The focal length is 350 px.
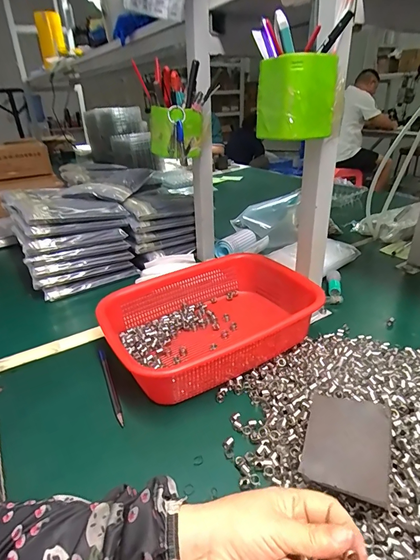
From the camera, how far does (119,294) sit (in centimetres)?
52.7

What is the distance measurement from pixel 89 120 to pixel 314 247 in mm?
2204

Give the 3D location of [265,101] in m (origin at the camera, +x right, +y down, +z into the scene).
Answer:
(0.062, -0.200, 0.396)

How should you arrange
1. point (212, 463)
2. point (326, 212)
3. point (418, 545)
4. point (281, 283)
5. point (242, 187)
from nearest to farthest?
point (418, 545)
point (212, 463)
point (326, 212)
point (281, 283)
point (242, 187)

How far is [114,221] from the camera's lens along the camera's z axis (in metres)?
0.714

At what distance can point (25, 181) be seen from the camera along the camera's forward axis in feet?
4.501

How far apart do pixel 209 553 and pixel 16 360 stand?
1.320 feet

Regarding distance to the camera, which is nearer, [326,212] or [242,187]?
[326,212]

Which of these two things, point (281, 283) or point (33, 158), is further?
point (33, 158)

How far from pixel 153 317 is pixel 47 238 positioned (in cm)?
25.9

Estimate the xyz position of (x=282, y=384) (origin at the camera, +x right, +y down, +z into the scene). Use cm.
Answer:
(8.5, 12.3, 41.8)

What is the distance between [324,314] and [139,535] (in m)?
0.443

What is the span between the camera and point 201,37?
609 mm

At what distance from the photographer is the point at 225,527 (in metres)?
0.237

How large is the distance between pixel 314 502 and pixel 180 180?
1621 millimetres

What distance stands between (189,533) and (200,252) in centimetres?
61.6

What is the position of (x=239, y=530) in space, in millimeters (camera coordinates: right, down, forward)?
(19, 166, 234)

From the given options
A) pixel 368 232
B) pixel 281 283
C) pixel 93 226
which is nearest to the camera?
pixel 281 283

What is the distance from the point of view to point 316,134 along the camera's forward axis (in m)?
0.400

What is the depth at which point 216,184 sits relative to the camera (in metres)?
1.573

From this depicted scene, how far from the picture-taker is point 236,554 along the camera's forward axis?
0.752 ft

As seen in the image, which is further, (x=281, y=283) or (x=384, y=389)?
(x=281, y=283)

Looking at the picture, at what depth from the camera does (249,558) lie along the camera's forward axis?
0.228 meters
